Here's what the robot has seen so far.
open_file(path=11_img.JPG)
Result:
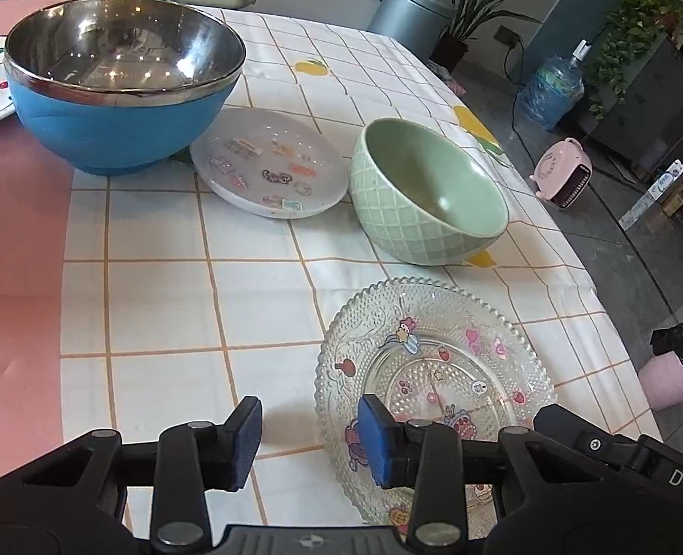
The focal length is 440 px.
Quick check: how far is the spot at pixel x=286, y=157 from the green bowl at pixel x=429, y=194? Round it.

9cm.

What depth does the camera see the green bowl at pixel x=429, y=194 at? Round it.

28cm.

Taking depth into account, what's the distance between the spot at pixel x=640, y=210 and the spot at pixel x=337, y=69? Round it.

259cm.

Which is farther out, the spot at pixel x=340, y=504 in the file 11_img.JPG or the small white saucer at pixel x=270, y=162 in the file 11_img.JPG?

The small white saucer at pixel x=270, y=162 in the file 11_img.JPG.

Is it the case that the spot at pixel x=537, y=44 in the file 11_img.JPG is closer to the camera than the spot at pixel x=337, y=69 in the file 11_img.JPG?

Nope.

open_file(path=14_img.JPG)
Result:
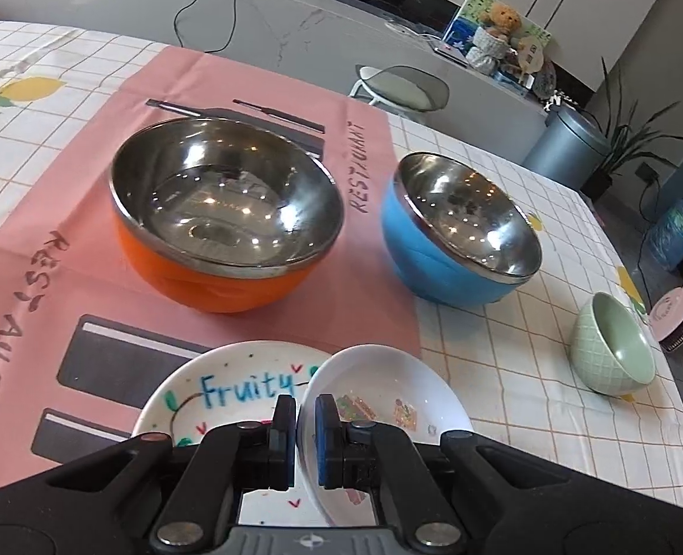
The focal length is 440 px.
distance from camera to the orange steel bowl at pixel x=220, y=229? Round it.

23cm.

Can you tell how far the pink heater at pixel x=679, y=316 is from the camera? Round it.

124cm.

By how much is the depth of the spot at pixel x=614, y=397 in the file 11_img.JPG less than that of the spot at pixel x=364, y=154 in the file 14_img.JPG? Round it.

15cm.

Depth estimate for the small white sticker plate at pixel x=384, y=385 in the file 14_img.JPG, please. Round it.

19cm.

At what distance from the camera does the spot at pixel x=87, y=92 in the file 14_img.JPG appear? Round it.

33cm.

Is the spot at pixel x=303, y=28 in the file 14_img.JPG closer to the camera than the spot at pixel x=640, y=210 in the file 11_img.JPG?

Yep.

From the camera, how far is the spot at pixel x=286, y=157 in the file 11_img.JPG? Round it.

27cm.

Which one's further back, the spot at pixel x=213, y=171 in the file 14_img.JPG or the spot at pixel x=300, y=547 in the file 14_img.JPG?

The spot at pixel x=213, y=171 in the file 14_img.JPG.

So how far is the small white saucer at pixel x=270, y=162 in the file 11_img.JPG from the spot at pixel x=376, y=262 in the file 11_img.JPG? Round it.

9cm.

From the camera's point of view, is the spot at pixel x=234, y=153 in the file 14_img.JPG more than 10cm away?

Yep.

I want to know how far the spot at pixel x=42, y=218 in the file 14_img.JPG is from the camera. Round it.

23cm.

